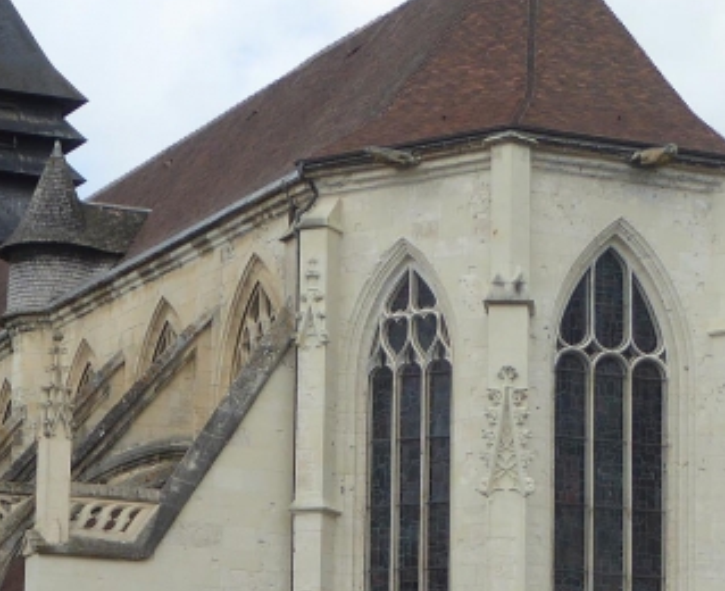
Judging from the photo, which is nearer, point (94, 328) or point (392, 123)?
point (392, 123)

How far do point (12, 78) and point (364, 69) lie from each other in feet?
82.9

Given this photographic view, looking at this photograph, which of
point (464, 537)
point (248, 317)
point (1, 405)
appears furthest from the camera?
point (1, 405)

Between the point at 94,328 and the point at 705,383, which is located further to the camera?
the point at 94,328

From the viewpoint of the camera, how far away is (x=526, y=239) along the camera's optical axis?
35.1 m

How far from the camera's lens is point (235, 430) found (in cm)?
3576

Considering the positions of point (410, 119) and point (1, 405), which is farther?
point (1, 405)

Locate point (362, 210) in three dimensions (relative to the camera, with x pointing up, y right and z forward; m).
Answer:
(1.11, 0.00, 36.48)

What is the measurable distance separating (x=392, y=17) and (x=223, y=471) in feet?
35.7

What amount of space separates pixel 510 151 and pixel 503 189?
0.51 meters

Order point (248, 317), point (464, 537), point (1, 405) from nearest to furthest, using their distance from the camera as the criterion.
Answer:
point (464, 537)
point (248, 317)
point (1, 405)

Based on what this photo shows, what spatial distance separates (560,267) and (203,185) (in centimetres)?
1179

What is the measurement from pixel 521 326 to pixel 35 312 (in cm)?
1473

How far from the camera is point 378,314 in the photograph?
36.2 metres

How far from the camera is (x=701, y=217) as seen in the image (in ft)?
120

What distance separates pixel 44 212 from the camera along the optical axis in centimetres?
4755

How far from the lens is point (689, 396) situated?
35.7 metres

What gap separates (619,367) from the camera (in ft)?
117

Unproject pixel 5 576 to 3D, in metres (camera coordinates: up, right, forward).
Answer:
(-4.07, -5.18, 40.17)

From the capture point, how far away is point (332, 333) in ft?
118

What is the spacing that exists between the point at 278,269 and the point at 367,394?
422 centimetres

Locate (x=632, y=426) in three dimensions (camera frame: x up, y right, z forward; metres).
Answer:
(-1.67, 3.46, 35.54)

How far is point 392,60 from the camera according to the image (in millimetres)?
41289
